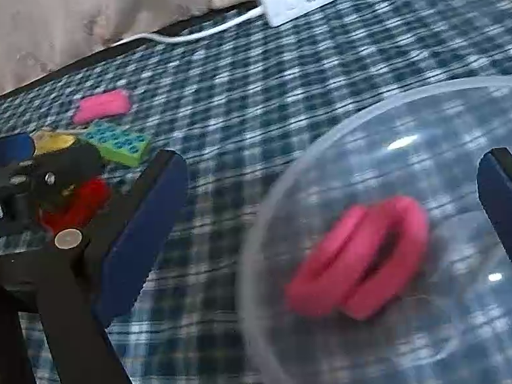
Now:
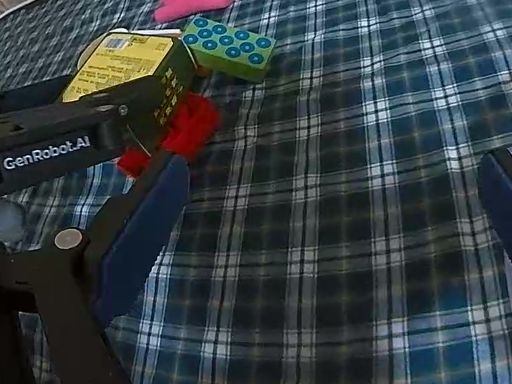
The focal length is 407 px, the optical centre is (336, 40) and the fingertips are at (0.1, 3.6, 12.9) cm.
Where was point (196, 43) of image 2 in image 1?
[93, 138]
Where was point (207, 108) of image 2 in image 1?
[102, 187]
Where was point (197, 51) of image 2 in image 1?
[94, 144]
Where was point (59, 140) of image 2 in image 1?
out of view
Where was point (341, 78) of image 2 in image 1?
[189, 162]
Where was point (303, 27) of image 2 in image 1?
[173, 127]
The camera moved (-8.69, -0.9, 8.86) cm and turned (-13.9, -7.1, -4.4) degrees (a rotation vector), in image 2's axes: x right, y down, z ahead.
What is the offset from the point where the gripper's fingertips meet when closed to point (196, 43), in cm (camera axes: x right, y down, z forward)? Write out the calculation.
In image 1: (93, 138)
Lens distortion: too large to triangulate
Depth by eye ≈ 25.1 cm
Right of the camera ≈ -9.0 cm
Down from the camera ≈ 0.2 cm
Offset = (right, down, depth) - fingertips = (-9.0, 0.2, 25.1) - (0.1, 3.6, 12.9) = (-9.1, -3.4, 12.2) cm
If I closed now, would that point be between the fingertips? no
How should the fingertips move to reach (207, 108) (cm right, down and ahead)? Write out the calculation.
In image 1: (102, 187)
Lens distortion: too large to triangulate
Depth by eye ≈ 22.4 cm
Right of the camera ≈ -7.4 cm
Down from the camera ≈ 3.9 cm
Offset = (right, down, depth) - fingertips = (-7.4, 3.9, 22.4) - (0.1, 3.6, 12.9) = (-7.5, 0.3, 9.5) cm
If I closed now, would that point be between the fingertips? no
